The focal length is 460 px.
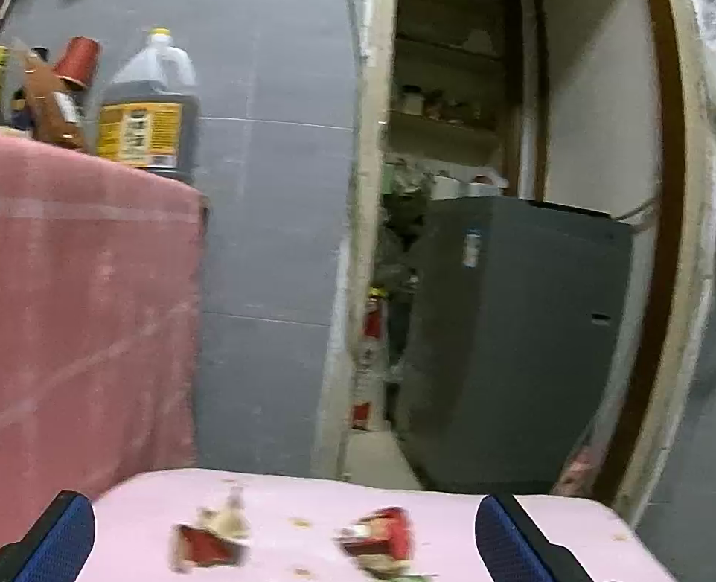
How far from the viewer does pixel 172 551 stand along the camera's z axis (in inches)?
8.90

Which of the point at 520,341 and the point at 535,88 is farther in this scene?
the point at 535,88

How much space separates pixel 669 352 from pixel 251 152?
88.5 centimetres

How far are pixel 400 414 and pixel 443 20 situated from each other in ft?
5.788

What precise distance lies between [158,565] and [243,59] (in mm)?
652

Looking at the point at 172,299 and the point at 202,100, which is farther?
the point at 202,100

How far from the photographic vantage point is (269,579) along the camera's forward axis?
22.3 centimetres

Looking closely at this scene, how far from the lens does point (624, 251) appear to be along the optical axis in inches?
45.16

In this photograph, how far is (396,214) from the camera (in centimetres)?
166.3

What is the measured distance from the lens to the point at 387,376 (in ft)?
5.440

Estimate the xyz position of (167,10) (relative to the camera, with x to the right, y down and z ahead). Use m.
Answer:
(-0.271, -0.462, 0.583)

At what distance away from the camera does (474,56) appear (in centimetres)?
187.9

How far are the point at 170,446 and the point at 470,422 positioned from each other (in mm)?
841

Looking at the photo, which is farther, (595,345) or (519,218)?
(595,345)

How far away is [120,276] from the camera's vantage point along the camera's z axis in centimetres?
31.8

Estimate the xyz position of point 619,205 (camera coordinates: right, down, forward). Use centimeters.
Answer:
(82.9, -29.4, 125.5)

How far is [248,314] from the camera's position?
2.172ft
